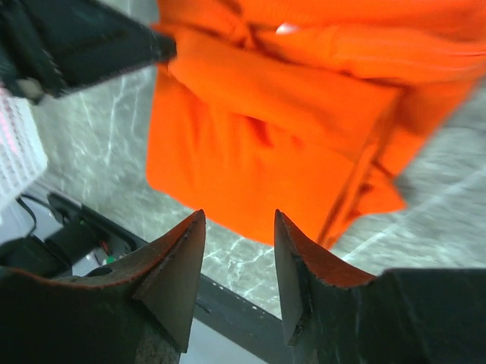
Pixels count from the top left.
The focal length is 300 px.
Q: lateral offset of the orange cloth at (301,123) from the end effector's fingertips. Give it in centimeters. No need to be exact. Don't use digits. right by four centimetres
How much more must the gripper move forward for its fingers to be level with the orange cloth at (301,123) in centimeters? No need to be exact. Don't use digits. seven centimetres
